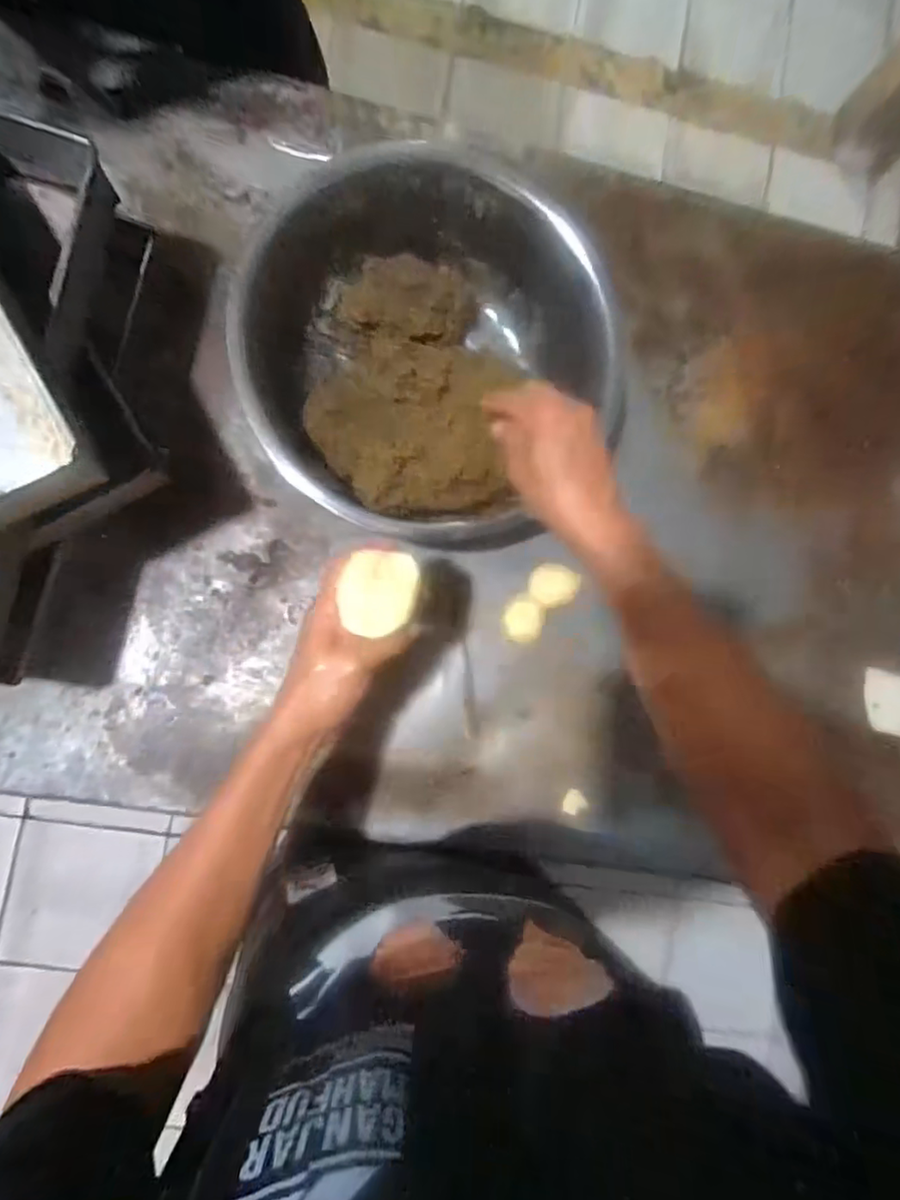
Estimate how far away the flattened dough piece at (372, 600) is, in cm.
43.8
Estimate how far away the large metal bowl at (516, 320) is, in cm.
58.1
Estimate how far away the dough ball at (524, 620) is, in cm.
65.7
